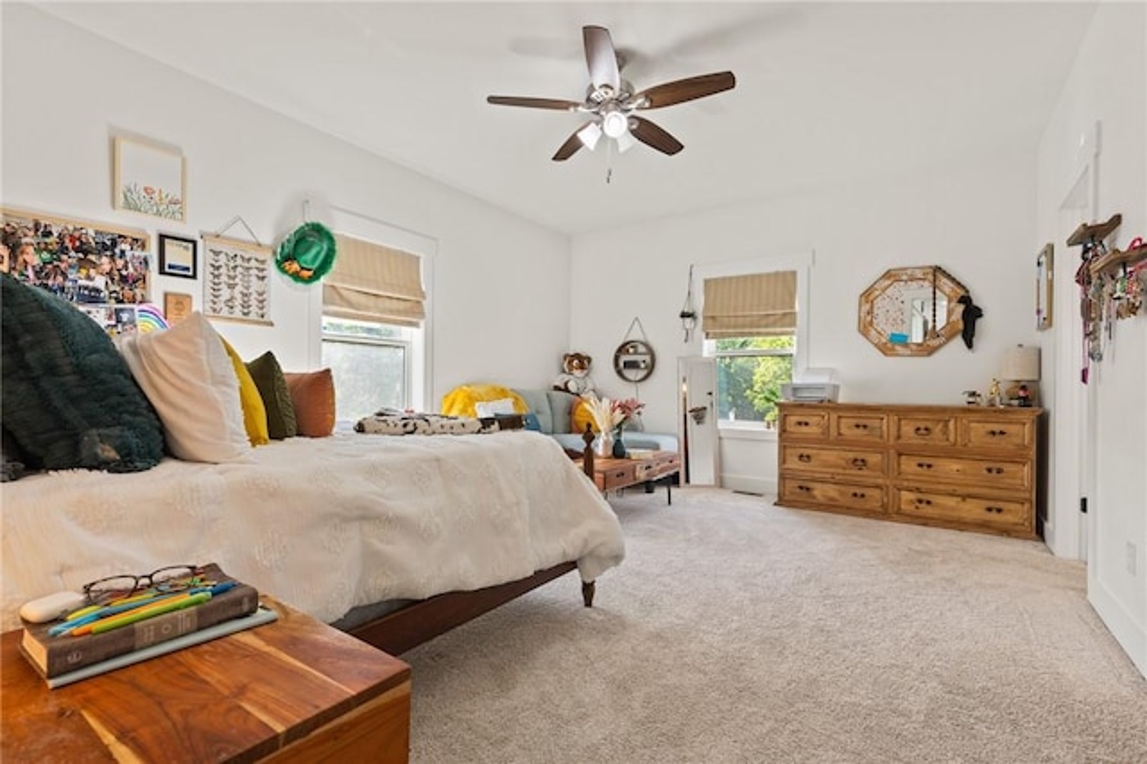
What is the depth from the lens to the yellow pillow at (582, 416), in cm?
578.9
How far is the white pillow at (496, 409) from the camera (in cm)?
492.2
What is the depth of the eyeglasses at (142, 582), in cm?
106.4
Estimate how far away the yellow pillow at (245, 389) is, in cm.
214.1
